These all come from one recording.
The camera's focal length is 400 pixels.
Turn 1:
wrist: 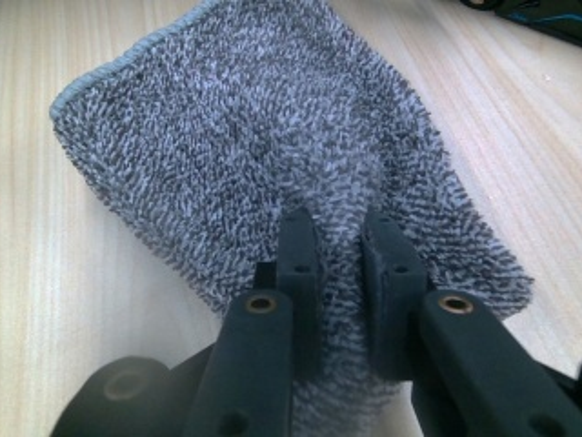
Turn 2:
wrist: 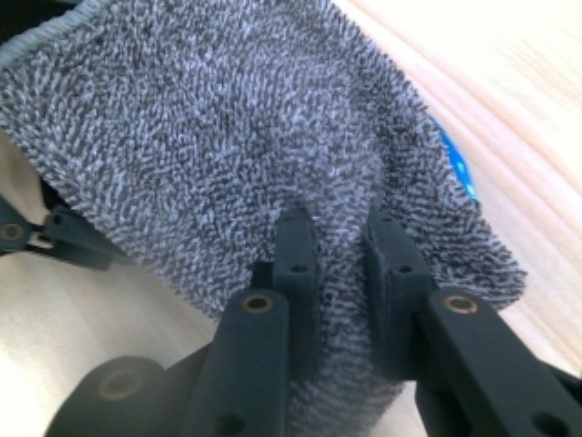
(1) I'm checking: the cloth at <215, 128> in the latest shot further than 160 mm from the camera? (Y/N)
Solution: N
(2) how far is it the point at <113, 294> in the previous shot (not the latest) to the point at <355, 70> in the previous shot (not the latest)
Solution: The distance is about 115 mm.
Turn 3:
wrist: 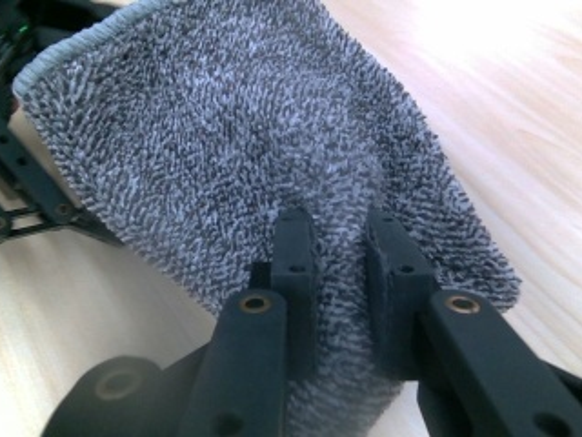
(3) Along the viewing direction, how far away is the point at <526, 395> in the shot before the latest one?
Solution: About 48 mm from the camera.
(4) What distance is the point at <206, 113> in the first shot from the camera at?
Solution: Roughly 117 mm.
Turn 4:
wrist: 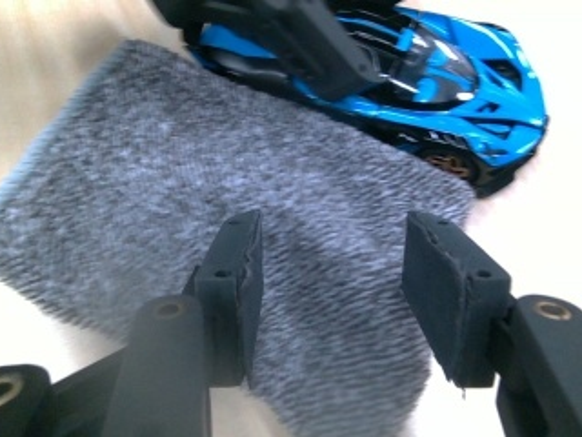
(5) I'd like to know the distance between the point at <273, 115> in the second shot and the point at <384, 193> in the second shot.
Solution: Looks like 38 mm.
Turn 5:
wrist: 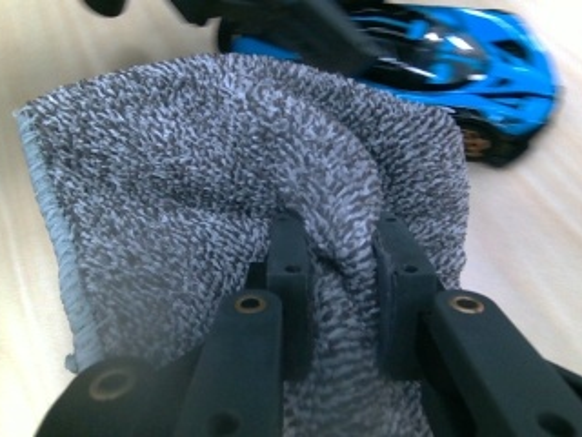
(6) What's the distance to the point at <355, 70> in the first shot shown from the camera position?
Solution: Somewhere near 130 mm.
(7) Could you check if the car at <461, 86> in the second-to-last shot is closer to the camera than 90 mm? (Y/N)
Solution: N
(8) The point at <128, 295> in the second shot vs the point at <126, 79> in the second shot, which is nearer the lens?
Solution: The point at <126, 79> in the second shot is closer to the camera.
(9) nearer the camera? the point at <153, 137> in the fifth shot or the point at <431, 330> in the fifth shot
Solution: The point at <431, 330> in the fifth shot is closer.
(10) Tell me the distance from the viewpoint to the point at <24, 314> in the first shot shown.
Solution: Its depth is about 146 mm.
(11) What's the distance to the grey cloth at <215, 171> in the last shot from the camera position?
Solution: It's about 88 mm away.
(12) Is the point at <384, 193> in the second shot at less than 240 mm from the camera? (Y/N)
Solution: Y
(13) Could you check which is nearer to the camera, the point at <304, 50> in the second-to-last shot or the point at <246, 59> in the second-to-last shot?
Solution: The point at <304, 50> in the second-to-last shot is the nearer one.
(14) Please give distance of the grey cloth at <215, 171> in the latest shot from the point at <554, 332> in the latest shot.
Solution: I'd say 130 mm.
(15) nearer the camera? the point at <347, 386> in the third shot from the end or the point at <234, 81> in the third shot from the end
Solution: The point at <347, 386> in the third shot from the end.
